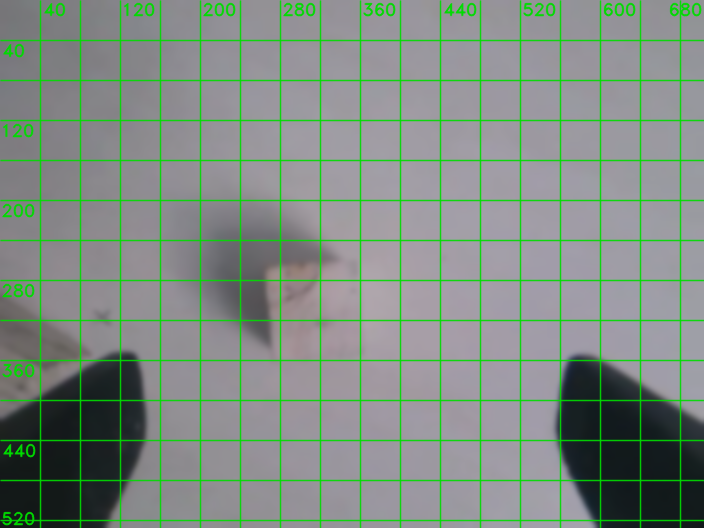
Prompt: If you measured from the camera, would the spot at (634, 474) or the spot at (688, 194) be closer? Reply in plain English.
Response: The spot at (634, 474) is nearer.

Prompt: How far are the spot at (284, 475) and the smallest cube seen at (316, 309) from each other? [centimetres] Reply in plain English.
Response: Around 9.0 cm, point to point.

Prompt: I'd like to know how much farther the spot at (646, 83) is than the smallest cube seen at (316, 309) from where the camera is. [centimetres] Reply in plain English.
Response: I'd say 7.1 cm.

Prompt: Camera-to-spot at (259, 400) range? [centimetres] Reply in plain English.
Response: Depth: 26.0 cm.

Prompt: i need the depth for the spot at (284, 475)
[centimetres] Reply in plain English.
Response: It's about 25.8 cm away.

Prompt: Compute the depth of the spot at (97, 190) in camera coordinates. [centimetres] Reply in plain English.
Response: It's 26.6 cm away.

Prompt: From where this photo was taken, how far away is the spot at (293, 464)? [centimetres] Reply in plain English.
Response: About 25.9 cm from the camera.

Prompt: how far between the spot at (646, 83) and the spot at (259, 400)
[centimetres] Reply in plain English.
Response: Roughly 26.4 cm in a straight line.

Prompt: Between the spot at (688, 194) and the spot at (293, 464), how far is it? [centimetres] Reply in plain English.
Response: Around 24.7 cm, point to point.

